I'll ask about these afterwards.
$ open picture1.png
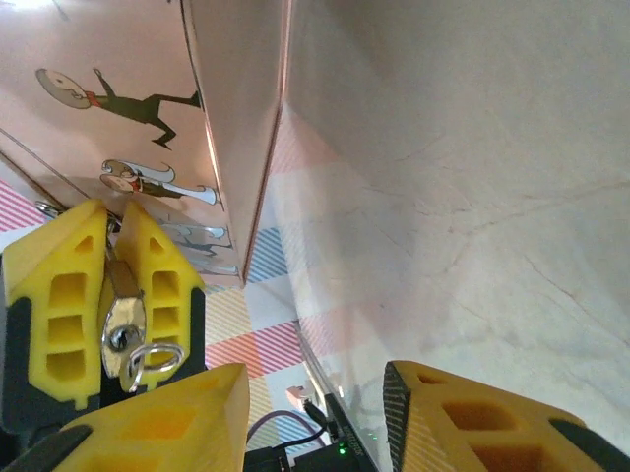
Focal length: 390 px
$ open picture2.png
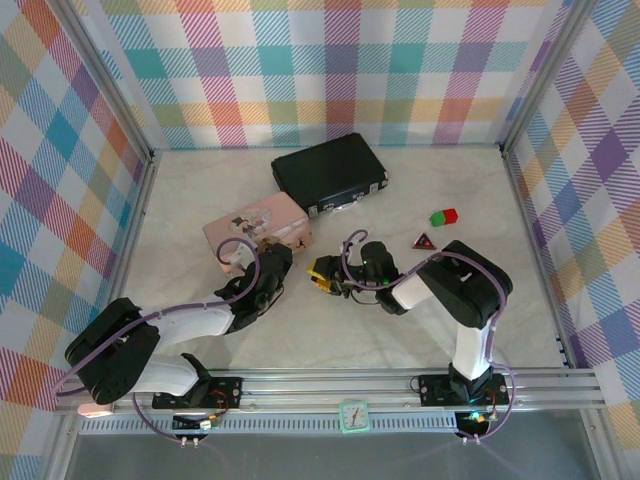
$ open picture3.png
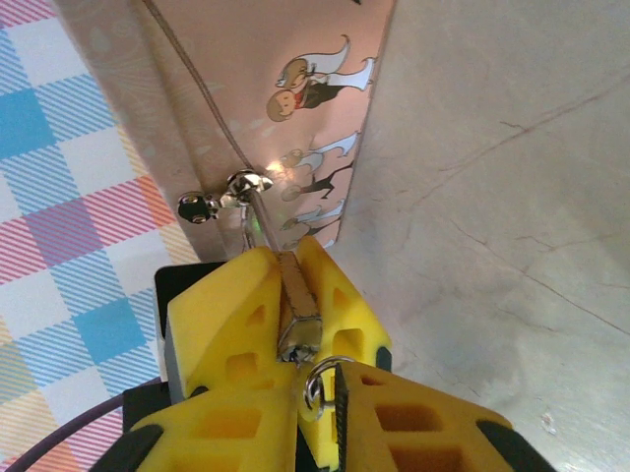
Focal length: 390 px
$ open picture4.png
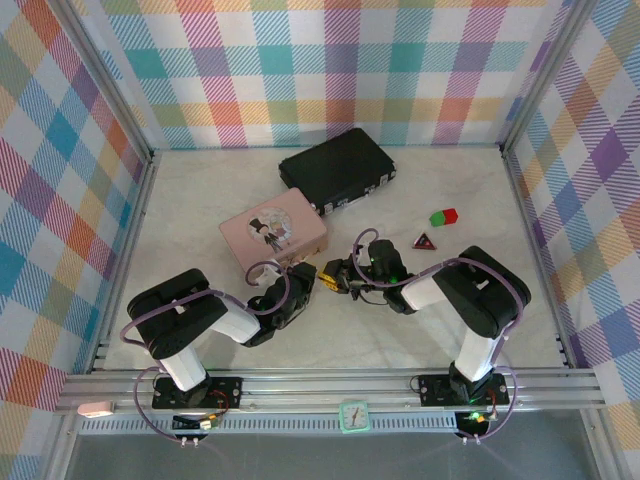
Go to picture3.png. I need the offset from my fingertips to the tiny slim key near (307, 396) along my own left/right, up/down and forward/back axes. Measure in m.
left by 0.00 m; down by 0.01 m; forward by 0.01 m

